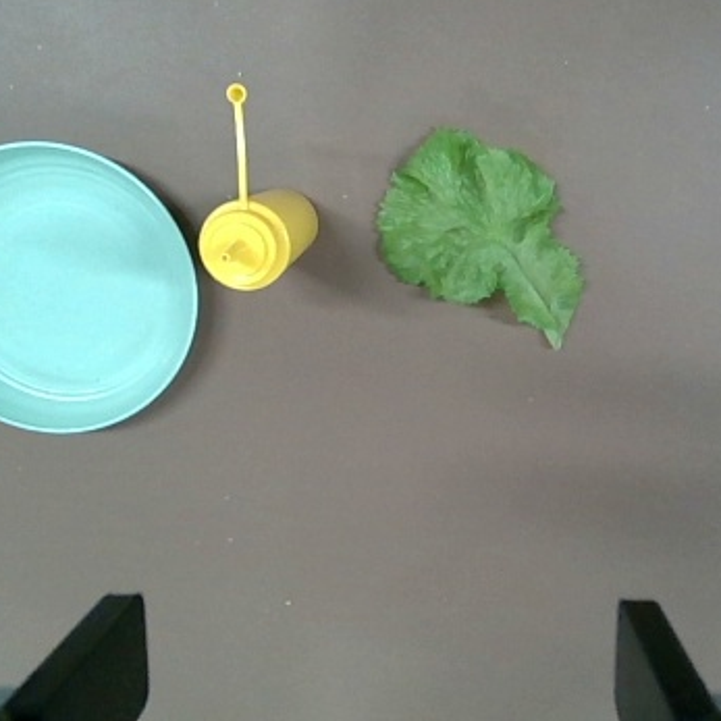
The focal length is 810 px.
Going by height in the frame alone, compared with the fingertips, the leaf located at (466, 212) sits higher.
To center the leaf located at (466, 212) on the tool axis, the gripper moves 0.031 m right and 0.091 m up.
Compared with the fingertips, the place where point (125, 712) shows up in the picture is lower.
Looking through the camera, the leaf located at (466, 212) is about 0.534 m away.
